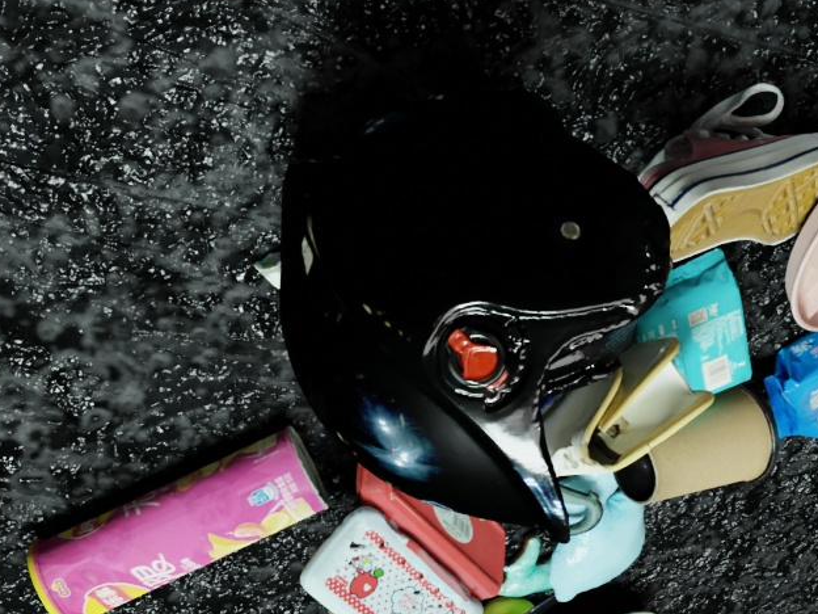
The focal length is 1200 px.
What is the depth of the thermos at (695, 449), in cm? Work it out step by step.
Edges: (638, 502), (766, 403)
Physical span parallel to the image plane ~ 13.8 cm
Apparent span = sqrt((766 - 638)**2 + (502 - 403)**2) = 162 px
Depth = focal length * physical span / apparent span = 1200 * 13.8 / 162 = 102.2 cm
